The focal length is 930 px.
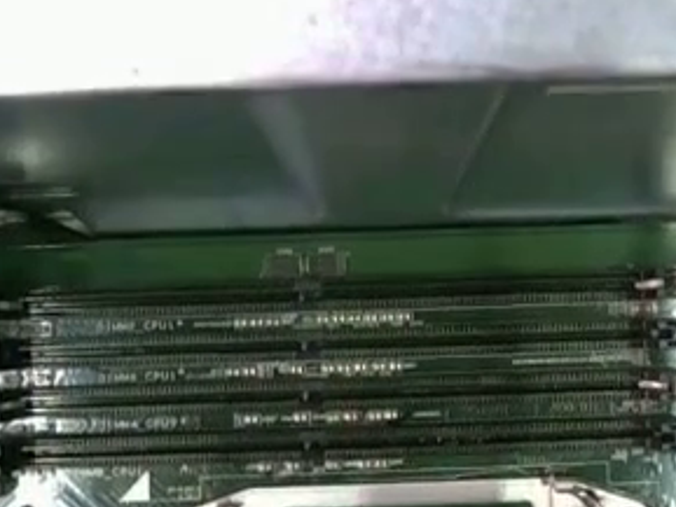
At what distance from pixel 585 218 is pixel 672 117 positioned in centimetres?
9.0

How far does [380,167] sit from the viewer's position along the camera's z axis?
136mm

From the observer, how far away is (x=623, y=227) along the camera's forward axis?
194 mm

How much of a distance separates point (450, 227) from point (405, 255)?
0.48 inches

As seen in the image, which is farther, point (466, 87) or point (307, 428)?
point (307, 428)

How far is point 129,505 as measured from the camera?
0.640 feet

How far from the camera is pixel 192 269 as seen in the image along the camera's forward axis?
198mm

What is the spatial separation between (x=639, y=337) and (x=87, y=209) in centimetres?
11.4

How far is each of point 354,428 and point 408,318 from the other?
26mm

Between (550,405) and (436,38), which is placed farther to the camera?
(550,405)

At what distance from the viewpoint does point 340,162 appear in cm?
13.5

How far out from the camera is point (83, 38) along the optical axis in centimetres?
4.8

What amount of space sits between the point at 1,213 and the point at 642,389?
132 millimetres

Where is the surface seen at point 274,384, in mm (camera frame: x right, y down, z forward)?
(-13, 28, 195)

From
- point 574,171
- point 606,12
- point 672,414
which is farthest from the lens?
point 672,414

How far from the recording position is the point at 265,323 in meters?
0.196

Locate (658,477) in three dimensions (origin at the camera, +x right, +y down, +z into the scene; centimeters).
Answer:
(6.9, 4.8, 19.1)

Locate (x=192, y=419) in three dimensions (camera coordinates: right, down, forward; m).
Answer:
(-0.030, 0.035, 0.195)

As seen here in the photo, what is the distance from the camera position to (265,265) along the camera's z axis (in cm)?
19.7

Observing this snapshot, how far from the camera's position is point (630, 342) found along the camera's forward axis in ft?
0.623

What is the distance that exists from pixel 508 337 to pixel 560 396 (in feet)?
0.054

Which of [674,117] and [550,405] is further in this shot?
[550,405]

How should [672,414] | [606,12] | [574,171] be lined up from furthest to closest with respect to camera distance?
[672,414] → [574,171] → [606,12]
